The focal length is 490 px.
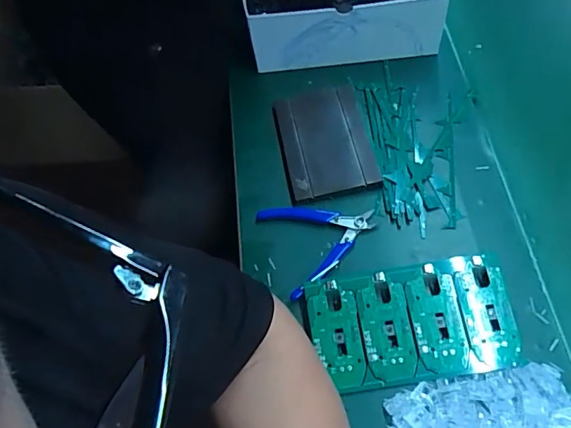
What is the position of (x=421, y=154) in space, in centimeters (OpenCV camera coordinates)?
(15.3, -6.7, 55.5)

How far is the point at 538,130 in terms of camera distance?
759mm

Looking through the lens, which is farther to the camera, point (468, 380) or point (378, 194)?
point (378, 194)

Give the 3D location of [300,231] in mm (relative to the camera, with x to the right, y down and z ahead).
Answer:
(16, 19, 523)

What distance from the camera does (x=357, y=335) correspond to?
45.4cm

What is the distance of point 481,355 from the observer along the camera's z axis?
1.449 ft

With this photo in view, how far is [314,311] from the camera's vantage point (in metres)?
0.465

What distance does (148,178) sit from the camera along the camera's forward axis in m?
0.569

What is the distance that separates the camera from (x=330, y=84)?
60.4 centimetres

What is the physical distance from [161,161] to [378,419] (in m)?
0.353

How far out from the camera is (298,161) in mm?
549

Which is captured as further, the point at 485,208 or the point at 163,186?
the point at 163,186

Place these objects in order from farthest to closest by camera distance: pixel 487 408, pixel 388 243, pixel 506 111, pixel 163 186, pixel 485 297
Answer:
pixel 506 111
pixel 163 186
pixel 388 243
pixel 485 297
pixel 487 408

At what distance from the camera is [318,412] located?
0.365 meters

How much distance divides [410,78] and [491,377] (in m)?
0.360

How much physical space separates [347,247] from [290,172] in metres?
0.107

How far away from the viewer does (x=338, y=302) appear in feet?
1.585

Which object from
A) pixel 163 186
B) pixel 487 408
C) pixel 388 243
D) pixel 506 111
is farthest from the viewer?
pixel 506 111

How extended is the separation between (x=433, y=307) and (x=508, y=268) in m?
0.086

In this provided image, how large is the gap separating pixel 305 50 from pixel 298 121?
3.65 inches

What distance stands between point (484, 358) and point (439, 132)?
26.0 centimetres

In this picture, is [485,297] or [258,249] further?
[258,249]

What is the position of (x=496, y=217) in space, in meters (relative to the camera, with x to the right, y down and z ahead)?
(0.216, 0.004, 0.502)
